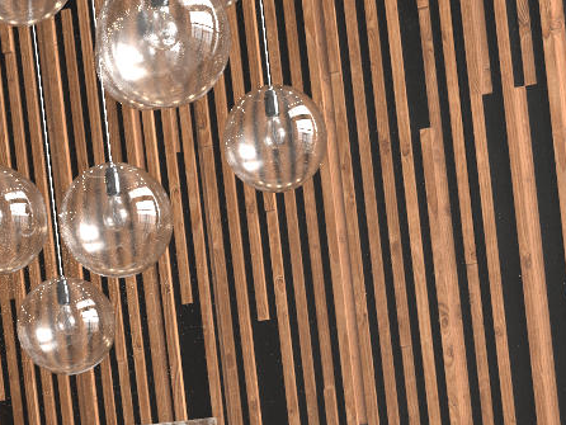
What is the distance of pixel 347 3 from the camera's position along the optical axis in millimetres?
4831

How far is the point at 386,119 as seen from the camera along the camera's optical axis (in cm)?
471

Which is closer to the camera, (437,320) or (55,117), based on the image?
(437,320)

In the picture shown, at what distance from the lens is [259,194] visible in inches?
190

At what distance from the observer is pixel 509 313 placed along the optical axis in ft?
14.7

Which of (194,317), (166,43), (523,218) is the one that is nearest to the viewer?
(166,43)

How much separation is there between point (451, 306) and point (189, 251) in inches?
45.7

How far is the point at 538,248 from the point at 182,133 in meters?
1.59

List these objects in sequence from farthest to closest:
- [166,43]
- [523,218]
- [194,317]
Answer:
[194,317], [523,218], [166,43]

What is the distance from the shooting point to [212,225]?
4.86 m

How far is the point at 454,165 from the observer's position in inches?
182

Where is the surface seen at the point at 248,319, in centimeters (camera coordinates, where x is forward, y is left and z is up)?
(475, 15, -45)

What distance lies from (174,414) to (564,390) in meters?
1.65

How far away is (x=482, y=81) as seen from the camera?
183 inches

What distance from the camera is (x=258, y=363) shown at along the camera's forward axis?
186 inches

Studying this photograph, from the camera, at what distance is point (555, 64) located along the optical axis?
454 centimetres

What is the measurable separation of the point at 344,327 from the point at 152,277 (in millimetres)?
896

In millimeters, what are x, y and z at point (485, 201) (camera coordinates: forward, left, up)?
(4547, -802, 37)

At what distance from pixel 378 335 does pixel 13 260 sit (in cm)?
246

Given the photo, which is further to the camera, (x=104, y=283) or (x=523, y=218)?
(x=104, y=283)

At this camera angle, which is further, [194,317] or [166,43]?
[194,317]

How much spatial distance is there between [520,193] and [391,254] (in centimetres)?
56

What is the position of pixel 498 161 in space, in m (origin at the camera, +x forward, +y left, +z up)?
(4.59, -0.85, 0.19)
